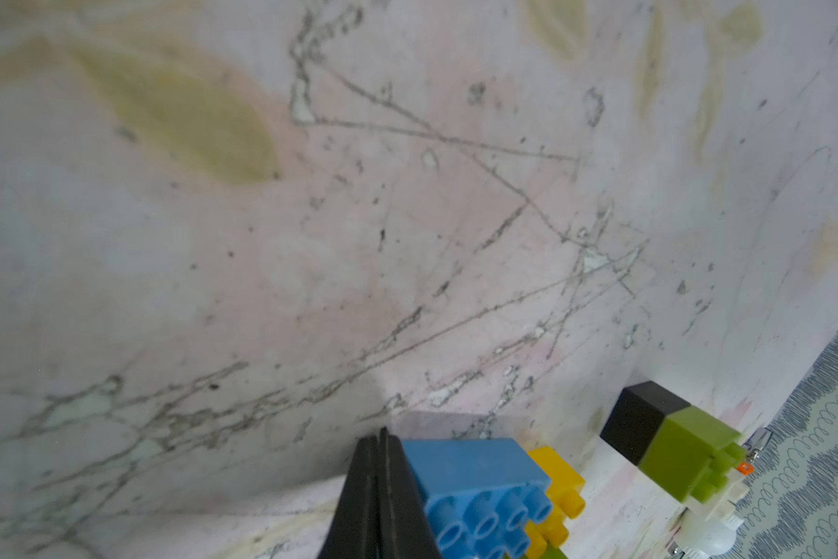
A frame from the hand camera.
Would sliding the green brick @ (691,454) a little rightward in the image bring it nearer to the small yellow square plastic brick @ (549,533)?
no
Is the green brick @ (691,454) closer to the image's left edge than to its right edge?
no
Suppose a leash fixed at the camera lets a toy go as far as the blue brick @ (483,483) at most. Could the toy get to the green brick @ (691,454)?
no
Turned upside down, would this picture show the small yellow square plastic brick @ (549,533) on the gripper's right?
no
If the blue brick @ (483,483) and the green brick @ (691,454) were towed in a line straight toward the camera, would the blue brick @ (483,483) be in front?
yes
